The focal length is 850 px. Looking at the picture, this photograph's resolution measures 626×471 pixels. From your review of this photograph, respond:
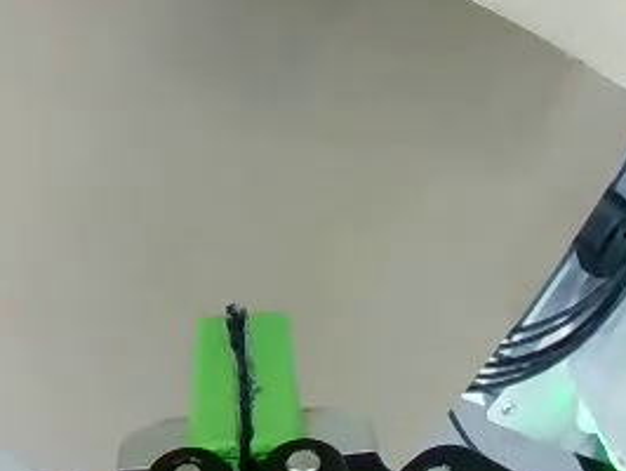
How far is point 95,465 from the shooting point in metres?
0.47

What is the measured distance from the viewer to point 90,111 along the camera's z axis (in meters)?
0.38

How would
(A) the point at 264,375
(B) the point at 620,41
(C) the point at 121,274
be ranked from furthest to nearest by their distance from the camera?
(C) the point at 121,274 → (B) the point at 620,41 → (A) the point at 264,375

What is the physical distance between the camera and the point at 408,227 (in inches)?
16.13

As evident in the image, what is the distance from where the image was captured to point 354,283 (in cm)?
42.3

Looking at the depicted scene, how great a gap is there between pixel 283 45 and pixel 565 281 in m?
0.30

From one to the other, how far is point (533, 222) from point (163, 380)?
0.21 metres

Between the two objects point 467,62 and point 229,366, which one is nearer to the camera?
point 229,366

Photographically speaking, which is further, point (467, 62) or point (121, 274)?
point (121, 274)

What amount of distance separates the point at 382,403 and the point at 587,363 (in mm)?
195

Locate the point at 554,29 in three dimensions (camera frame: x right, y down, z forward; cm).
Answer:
(6.6, -5.3, 22.0)

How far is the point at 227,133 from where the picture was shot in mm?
383

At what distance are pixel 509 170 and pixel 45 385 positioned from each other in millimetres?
266

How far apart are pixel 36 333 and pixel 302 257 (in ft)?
0.48

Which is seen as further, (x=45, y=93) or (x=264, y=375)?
(x=45, y=93)

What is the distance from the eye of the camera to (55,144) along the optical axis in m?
0.38

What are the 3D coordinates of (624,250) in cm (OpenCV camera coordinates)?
(21.0, 1.5, 55.0)

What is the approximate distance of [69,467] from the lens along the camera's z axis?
1.562ft

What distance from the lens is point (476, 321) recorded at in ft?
1.43

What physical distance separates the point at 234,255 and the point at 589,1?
0.769 feet

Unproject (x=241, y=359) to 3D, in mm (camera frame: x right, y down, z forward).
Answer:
(-11, 20, 137)

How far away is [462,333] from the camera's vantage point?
0.44m

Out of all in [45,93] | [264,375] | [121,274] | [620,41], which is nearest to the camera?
[264,375]
